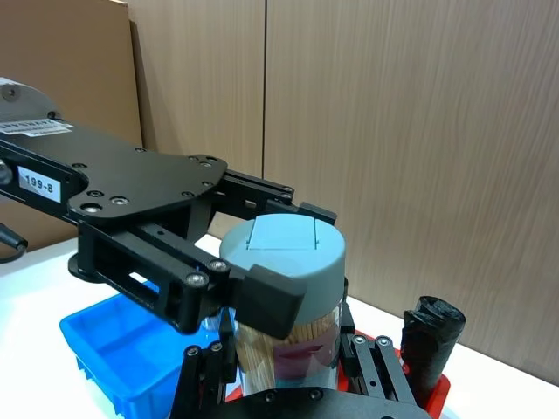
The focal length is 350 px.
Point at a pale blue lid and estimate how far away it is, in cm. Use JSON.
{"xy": [301, 248], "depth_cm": 11.5}
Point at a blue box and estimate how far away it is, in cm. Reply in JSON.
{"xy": [127, 349], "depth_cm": 48.7}
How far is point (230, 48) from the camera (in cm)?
65.2
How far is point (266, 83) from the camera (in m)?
0.626
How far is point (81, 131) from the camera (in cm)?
16.2
